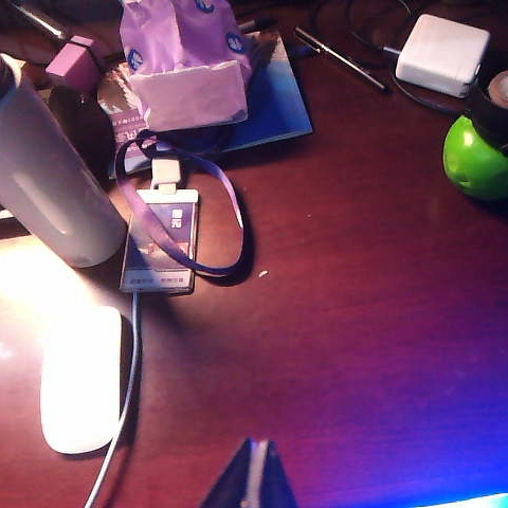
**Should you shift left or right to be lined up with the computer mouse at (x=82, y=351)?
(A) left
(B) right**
A

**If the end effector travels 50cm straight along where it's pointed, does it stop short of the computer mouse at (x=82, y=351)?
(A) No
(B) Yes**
A

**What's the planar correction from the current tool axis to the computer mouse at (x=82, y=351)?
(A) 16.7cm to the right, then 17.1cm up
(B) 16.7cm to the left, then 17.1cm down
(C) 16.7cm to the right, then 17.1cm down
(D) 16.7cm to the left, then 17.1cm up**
B

